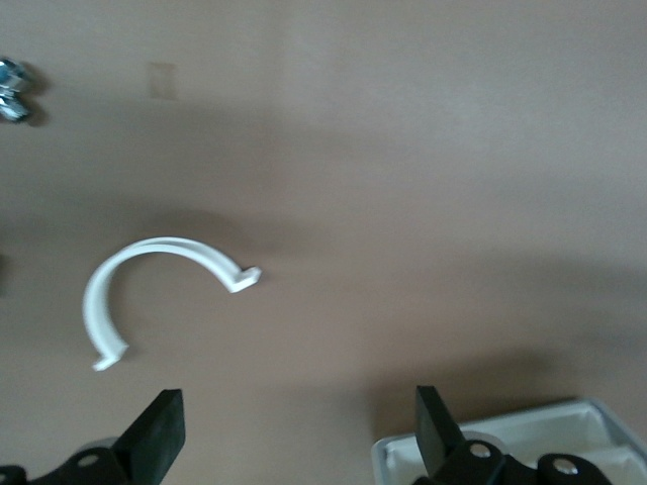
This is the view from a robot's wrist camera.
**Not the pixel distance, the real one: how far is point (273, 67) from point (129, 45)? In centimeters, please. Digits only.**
11.9

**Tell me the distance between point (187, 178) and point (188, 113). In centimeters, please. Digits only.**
5.7

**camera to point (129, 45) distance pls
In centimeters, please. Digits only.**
32.2

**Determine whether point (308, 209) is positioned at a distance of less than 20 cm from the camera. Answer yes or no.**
No

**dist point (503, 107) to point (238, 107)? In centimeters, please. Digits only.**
23.9

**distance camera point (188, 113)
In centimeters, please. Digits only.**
34.2

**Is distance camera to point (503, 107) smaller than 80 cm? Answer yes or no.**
Yes

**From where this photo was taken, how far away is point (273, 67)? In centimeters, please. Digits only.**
33.3

